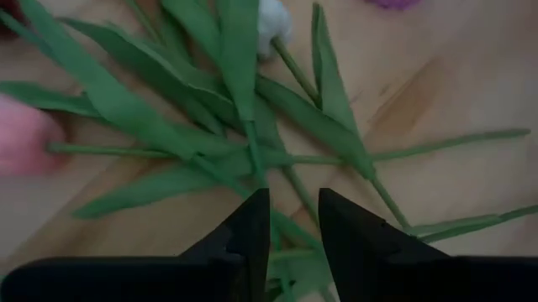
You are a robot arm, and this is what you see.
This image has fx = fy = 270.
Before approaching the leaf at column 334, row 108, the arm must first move 1.0 in to the right and 1.1 in up.
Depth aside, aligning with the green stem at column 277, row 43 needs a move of 0.3 in to the left and 2.4 in up.
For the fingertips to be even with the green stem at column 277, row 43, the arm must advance 2.5 in.
